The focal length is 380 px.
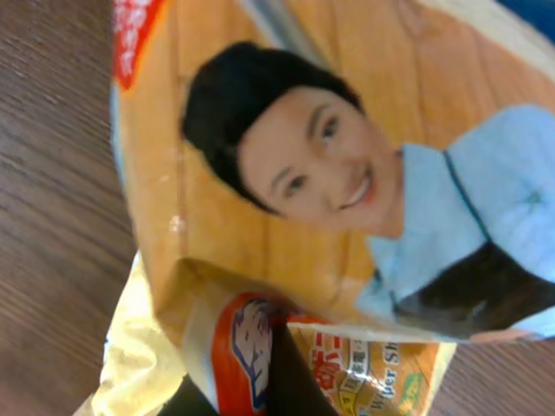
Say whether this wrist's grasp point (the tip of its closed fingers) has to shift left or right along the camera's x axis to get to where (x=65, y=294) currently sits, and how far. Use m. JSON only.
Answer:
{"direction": "left", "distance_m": 0.059}

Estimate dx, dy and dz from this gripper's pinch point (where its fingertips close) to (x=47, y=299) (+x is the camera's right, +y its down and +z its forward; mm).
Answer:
(-65, -5, 19)

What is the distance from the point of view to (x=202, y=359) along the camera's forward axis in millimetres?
64

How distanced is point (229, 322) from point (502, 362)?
0.361ft

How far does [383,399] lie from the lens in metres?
0.119

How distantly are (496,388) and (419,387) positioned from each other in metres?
0.032

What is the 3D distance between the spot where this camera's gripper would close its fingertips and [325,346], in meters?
0.029

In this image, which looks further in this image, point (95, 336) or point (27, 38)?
point (95, 336)

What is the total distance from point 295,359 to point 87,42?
0.097 meters

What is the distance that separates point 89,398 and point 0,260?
54mm

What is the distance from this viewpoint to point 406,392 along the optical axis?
0.397ft

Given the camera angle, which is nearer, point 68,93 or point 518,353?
point 68,93

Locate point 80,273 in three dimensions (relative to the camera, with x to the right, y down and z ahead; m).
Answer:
(-0.062, 0.020, 0.113)

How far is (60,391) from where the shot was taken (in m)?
0.121

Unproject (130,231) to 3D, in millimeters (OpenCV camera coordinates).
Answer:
(-45, 7, 111)

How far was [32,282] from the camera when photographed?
0.112 meters

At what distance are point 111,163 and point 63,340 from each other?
6.1 cm

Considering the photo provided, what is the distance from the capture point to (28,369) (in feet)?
0.388

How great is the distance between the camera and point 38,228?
10.8 cm

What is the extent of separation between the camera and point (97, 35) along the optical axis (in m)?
0.098

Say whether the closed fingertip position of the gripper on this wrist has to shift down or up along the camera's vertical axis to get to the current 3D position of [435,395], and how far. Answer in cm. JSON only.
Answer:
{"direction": "down", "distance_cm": 3.0}

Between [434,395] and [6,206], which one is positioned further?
[434,395]

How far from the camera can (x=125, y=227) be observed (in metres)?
0.111

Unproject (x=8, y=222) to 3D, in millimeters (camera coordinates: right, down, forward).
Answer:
(-82, 4, 107)
